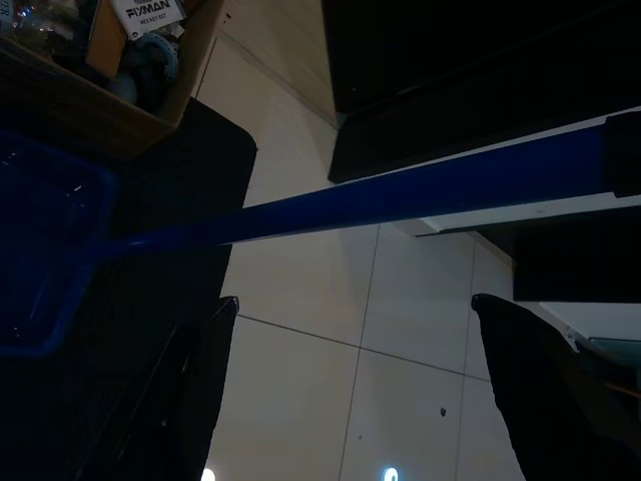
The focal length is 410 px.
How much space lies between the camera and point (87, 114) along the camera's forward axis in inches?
18.38

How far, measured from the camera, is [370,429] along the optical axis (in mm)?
904

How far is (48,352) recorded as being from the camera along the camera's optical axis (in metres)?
0.417

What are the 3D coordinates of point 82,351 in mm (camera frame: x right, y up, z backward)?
(-304, -157, -517)

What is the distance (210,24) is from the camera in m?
0.525

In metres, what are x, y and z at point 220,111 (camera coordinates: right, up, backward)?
(-0.177, 0.221, -0.742)

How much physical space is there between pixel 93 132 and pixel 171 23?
6.89 inches

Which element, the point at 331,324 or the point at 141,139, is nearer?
the point at 141,139

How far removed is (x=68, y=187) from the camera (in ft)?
1.730

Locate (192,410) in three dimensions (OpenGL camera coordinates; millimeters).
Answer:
(-24, -35, -76)

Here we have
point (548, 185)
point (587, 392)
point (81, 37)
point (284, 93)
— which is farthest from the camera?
point (284, 93)

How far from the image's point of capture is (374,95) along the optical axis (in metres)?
0.859

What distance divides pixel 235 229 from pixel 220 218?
0.021 m

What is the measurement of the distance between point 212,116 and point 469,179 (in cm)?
67.1

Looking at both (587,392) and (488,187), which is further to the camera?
(488,187)

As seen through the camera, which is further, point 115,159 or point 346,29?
point 346,29

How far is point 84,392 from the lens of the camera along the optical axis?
51.3 centimetres

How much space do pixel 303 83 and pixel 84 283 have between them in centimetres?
61.3

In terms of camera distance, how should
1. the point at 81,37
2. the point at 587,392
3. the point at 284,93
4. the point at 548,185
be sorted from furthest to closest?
the point at 284,93, the point at 81,37, the point at 548,185, the point at 587,392

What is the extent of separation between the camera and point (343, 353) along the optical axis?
0.883 m

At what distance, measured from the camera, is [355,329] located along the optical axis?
90.6 cm

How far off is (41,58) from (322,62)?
25.13 inches

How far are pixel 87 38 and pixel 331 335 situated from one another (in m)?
0.673
